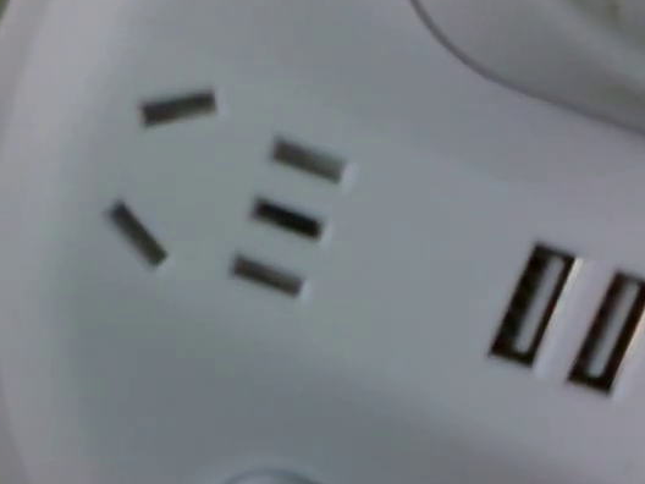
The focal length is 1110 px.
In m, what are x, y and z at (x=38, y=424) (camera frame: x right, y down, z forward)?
(-0.032, 0.020, 0.121)

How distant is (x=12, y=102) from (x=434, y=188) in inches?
1.74

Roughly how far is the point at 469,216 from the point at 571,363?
1.9 cm

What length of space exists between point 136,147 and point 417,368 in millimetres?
37

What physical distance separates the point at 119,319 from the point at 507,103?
4.6cm

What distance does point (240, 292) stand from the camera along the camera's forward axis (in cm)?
11.6

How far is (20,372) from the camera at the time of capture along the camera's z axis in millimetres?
119

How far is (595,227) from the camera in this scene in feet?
0.38

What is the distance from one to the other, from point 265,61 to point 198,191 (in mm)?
15

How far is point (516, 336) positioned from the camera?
0.12 meters

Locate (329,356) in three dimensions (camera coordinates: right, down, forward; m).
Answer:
(0.001, 0.012, 0.117)

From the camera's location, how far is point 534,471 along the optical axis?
0.394 ft

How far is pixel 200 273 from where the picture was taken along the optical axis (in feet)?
0.38

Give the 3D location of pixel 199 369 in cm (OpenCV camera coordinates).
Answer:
(-1.3, 1.4, 11.8)

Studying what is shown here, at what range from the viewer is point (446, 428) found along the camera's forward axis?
0.12 m

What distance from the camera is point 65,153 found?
4.48 inches

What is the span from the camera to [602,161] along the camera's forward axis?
0.373 feet

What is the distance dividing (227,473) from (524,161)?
1.81 inches
